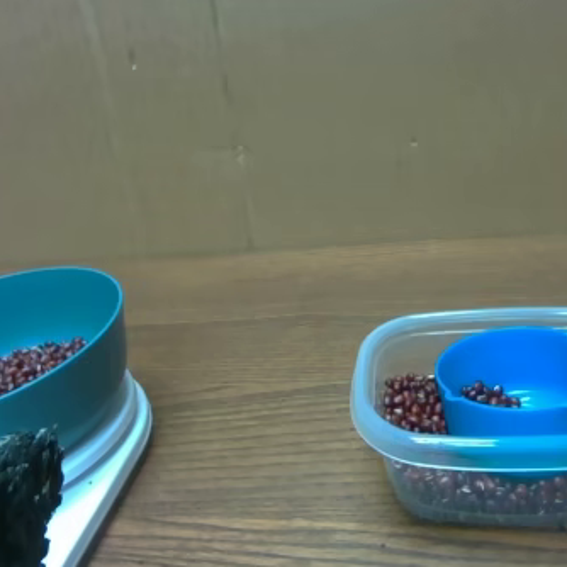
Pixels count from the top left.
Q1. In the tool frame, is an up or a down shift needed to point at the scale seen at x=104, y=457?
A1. down

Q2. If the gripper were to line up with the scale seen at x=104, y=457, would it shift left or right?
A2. left

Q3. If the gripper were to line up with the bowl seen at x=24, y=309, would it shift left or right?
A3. left

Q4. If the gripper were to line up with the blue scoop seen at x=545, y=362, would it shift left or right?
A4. right

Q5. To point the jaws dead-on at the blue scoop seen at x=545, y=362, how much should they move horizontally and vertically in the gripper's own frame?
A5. right 12.4 cm, then down 11.8 cm

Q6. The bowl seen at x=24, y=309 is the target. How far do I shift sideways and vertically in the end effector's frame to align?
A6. left 22.9 cm, then down 13.1 cm

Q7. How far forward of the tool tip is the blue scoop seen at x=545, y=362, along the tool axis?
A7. 19.7 cm

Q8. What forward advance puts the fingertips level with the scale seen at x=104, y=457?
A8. 18.0 cm

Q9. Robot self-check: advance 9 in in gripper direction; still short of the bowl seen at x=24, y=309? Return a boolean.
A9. true

